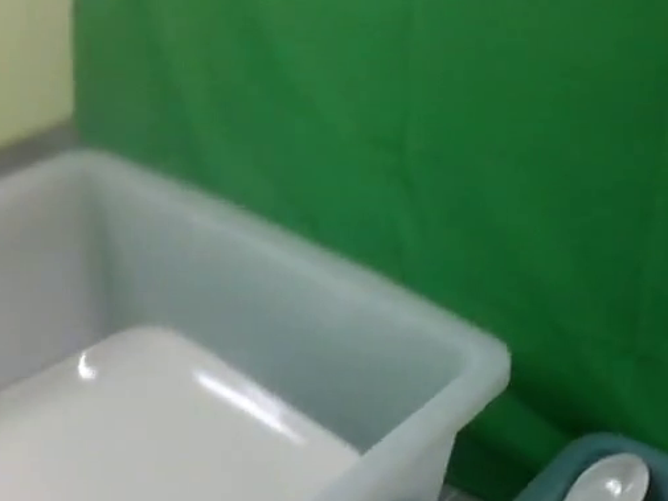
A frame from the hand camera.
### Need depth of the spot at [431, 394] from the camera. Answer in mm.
I'd estimate 780 millimetres.

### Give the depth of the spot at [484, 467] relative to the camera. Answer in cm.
Around 85.2 centimetres.

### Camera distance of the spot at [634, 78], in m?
Roughly 0.659 metres.

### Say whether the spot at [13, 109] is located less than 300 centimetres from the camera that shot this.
Yep.

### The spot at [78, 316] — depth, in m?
Roughly 0.963 metres from the viewpoint.

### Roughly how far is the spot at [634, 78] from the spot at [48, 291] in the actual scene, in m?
I'd say 0.482 metres.

